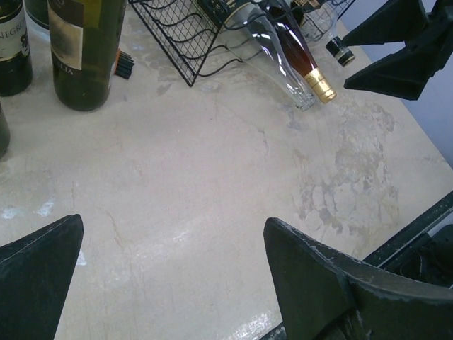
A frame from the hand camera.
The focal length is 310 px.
**Question:** Which is nearer the right edge of the frame, the white label at x=6, y=35 or the green bottle at x=85, y=20?
**Answer:** The green bottle

**Question:** If motion from the white label at x=6, y=35's position to the green bottle at x=85, y=20's position continued one more equal step, would it end up to the right or left of the green bottle at x=85, y=20?
**Answer:** Right

